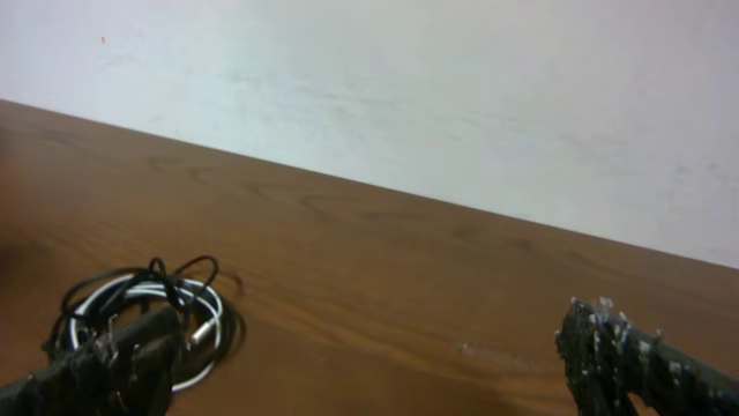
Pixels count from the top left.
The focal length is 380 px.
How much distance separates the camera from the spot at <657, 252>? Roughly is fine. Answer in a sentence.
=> The distance between the lens and the spot at <657, 252> is 0.55 metres.
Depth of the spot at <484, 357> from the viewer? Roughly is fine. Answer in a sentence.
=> From the viewpoint of this photo, the spot at <484, 357> is 0.35 metres away.
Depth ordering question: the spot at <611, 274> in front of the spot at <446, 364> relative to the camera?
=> no
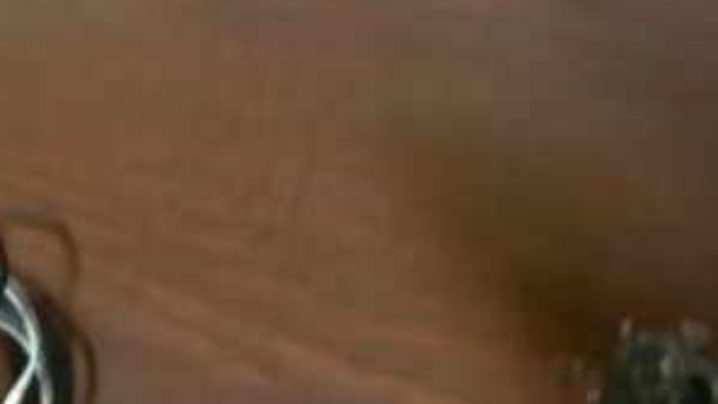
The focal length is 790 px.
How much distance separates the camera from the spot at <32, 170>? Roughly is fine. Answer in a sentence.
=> The distance between the lens and the spot at <32, 170> is 0.41 metres.
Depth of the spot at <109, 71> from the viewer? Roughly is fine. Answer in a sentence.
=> From the viewpoint of this photo, the spot at <109, 71> is 0.44 metres away.
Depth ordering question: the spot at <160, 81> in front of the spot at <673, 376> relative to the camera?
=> no
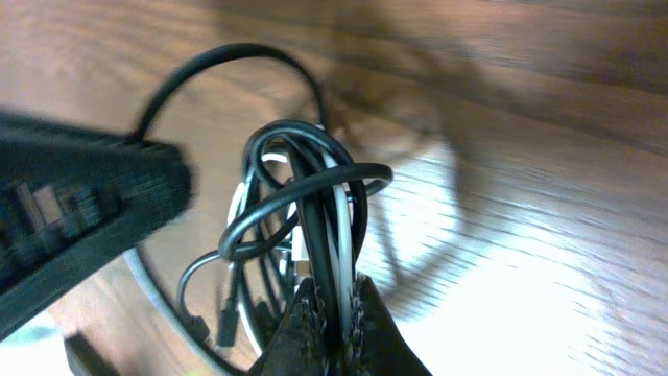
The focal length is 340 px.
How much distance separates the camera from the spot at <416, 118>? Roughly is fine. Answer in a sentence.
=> The distance between the lens and the spot at <416, 118> is 0.13 metres.
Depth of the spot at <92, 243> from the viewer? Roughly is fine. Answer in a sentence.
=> From the viewpoint of this photo, the spot at <92, 243> is 0.08 metres away.
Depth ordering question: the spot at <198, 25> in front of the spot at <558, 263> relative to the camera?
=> no
